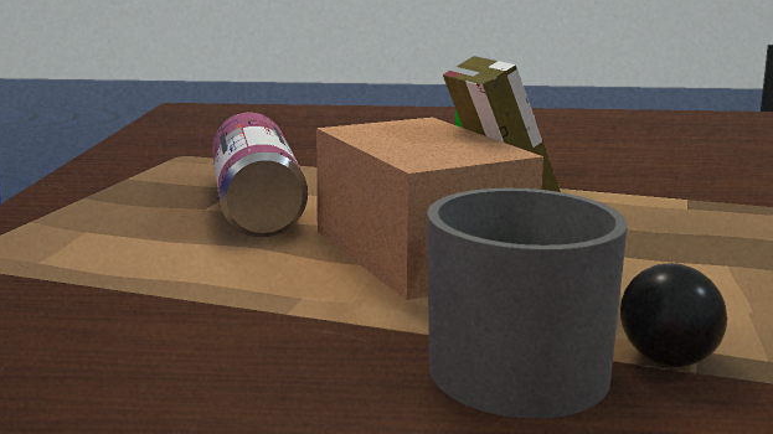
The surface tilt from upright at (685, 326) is 11 degrees.
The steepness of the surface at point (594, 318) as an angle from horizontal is 88 degrees.
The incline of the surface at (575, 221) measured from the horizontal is 89 degrees.
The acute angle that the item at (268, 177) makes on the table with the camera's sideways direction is 77 degrees.
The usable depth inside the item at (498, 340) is 6.4 centimetres.
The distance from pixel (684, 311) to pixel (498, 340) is 8.2 centimetres.
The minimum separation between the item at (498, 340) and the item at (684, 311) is 0.7 centimetres.
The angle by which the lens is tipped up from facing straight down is 72 degrees.
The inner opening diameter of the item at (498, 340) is 7.0 centimetres.
